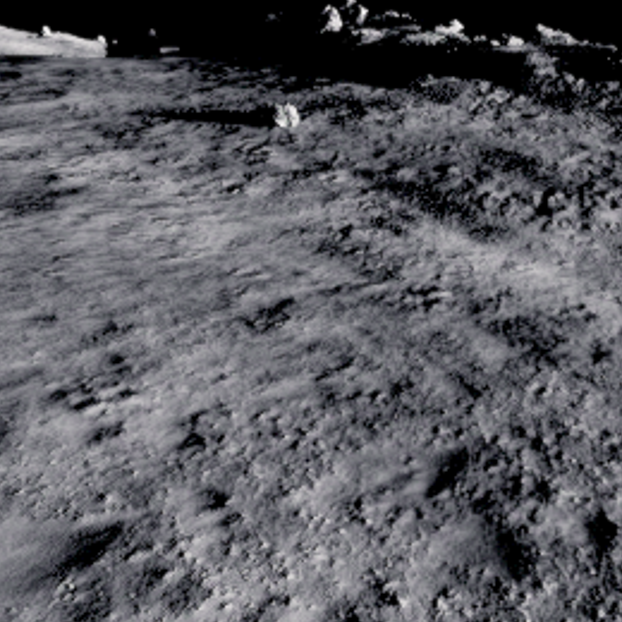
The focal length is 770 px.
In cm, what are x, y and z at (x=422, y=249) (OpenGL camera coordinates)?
(301, 157, -1979)

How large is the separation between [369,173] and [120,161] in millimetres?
8805

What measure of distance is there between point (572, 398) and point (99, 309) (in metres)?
7.94

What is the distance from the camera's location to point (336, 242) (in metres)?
20.0

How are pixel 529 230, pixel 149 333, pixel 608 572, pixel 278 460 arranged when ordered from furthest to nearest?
pixel 529 230
pixel 149 333
pixel 278 460
pixel 608 572

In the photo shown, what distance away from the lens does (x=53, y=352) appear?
11.8 metres

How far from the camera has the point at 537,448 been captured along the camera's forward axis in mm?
9469

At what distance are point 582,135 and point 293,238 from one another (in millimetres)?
23653

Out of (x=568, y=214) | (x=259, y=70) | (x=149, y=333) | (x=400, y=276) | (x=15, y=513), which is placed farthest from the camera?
(x=259, y=70)

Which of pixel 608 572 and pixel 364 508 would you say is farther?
pixel 364 508

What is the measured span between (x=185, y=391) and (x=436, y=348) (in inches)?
170

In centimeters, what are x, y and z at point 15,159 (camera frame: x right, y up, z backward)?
(-942, 496, -2806)

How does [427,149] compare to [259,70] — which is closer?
[427,149]

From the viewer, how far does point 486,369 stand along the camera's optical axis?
1194 centimetres

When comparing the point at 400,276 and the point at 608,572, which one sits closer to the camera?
the point at 608,572

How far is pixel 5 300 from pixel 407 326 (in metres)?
6.72

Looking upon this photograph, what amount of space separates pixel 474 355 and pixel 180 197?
554 inches

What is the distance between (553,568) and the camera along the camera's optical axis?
7.16m

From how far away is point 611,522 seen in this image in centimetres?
790

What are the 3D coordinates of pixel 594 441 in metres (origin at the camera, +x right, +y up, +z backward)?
(3.83, -1.75, -9.69)

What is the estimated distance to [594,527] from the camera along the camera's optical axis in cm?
781

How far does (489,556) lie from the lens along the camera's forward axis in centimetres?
735

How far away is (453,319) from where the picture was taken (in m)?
14.4
